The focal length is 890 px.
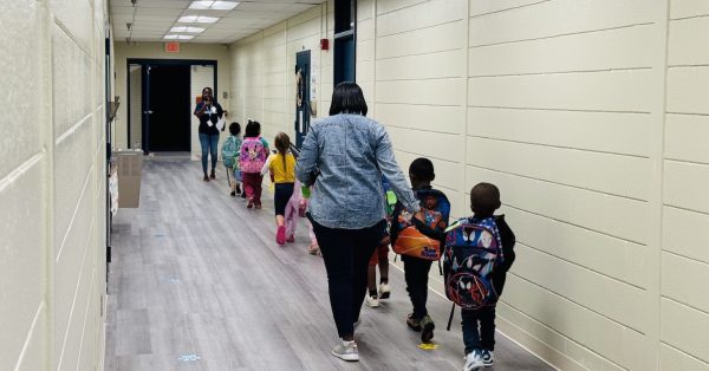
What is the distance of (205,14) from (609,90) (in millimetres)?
9266

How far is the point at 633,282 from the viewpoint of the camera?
12.8ft

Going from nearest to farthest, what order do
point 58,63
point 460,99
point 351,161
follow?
point 58,63, point 351,161, point 460,99

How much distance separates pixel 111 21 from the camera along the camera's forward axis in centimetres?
1373

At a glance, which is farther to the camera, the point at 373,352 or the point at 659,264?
the point at 373,352

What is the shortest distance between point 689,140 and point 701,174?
147 millimetres

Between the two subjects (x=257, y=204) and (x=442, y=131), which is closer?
(x=442, y=131)

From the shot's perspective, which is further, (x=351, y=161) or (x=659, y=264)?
(x=351, y=161)

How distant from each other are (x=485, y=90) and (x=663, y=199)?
2104 mm

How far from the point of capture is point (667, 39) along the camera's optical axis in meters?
3.62

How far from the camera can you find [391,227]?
5.14m

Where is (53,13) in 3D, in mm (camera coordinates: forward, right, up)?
(904, -305, 174)

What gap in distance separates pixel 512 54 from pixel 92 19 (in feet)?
9.79

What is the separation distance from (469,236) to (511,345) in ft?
3.19

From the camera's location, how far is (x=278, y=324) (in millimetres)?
5336

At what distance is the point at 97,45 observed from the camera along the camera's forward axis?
341 centimetres

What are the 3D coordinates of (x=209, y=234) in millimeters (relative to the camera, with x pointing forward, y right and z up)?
(8805, -1430, -484)

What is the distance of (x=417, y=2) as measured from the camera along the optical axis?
7.00 meters

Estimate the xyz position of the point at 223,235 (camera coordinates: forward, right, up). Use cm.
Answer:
(875, -128, -49)

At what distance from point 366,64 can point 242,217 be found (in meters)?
2.58

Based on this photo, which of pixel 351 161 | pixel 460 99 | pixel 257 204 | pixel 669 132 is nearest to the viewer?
pixel 669 132

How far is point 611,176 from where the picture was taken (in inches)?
161

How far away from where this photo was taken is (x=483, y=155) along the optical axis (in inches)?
221
